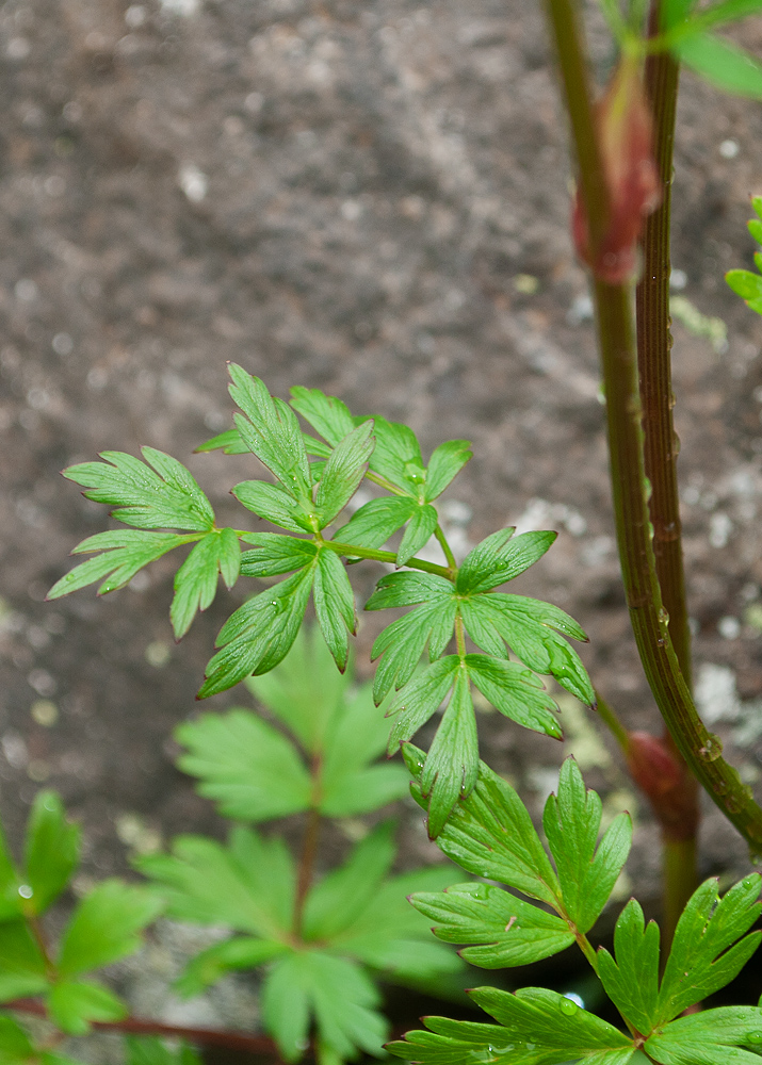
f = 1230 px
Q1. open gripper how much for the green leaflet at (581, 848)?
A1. 14 mm

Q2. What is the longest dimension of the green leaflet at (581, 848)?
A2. 30 mm

